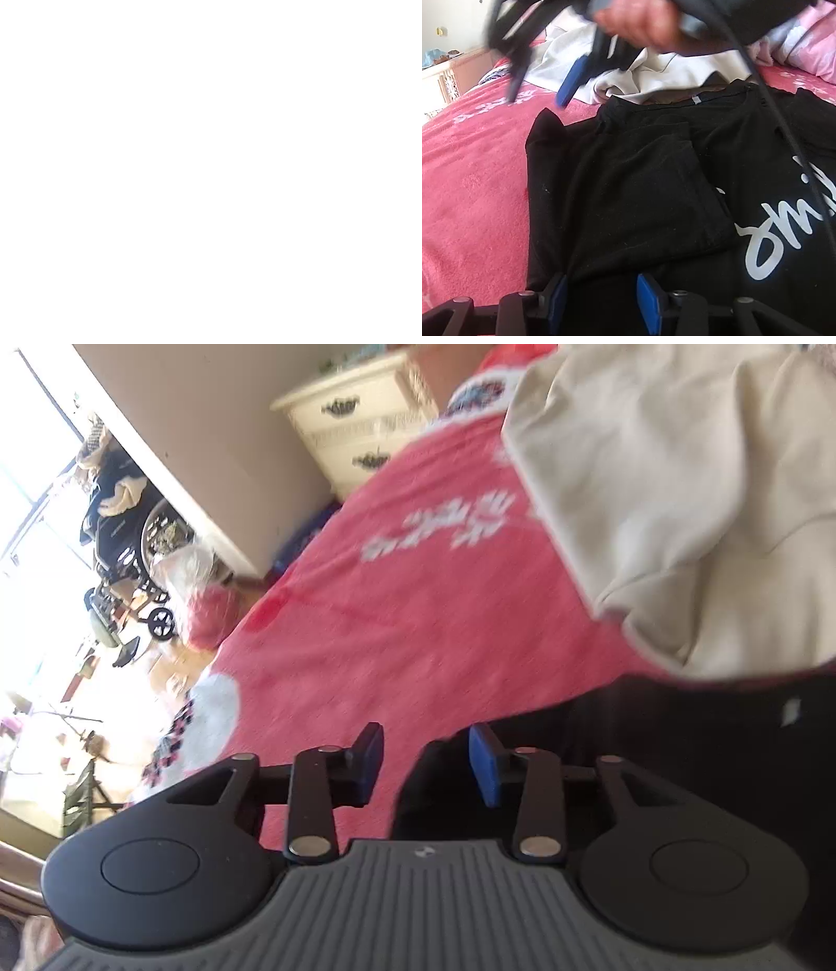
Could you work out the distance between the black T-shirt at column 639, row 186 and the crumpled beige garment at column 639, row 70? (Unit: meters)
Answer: A string stretched from the black T-shirt at column 639, row 186 to the crumpled beige garment at column 639, row 70 would measure 0.259 m.
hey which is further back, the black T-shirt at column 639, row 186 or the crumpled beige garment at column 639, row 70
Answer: Comparing how far the black T-shirt at column 639, row 186 and the crumpled beige garment at column 639, row 70 are from the camera, the farther is the crumpled beige garment.
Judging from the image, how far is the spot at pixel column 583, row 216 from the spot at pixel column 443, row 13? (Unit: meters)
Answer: The spot at pixel column 583, row 216 and the spot at pixel column 443, row 13 are 1.453 m apart.
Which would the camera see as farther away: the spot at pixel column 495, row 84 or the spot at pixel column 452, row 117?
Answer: Ranking the spot at pixel column 495, row 84 and the spot at pixel column 452, row 117 by depth, the farther comes out as the spot at pixel column 495, row 84.
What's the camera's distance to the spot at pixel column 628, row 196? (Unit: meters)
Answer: From the lens, the spot at pixel column 628, row 196 is about 0.209 m away.
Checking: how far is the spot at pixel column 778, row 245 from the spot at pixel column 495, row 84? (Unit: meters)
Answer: The spot at pixel column 495, row 84 lies at a distance from the spot at pixel column 778, row 245 of about 0.589 m.
